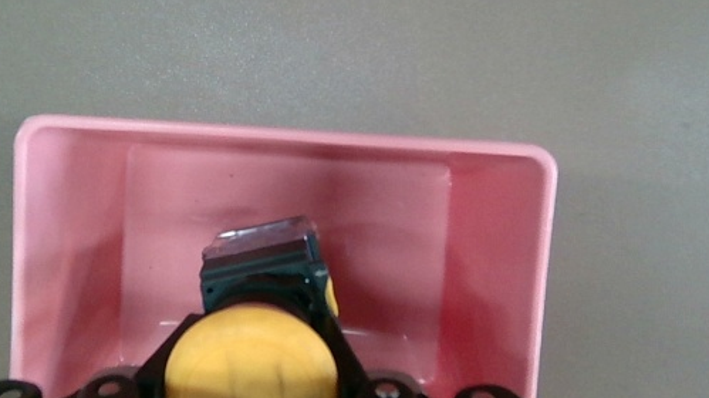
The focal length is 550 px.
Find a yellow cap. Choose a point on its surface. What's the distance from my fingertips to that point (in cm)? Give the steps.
Where the fingertips would meet: at (264, 347), depth ≈ 16.4 cm
Yellow cap: at (250, 375), depth ≈ 12.0 cm
Ahead = object depth − fingertip depth = 12.0 − 16.4 = -4.4 cm
Right of the fingertips ≈ 0.0 cm
Down from the fingertips ≈ -1.0 cm
Straight-line distance = √(ahead² + right² + down²) = √((-4.4)² + 0.0² + (-1.0)²) = 4.5 cm
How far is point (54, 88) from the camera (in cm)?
21.3
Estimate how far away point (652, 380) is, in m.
0.222
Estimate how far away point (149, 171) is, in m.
0.213
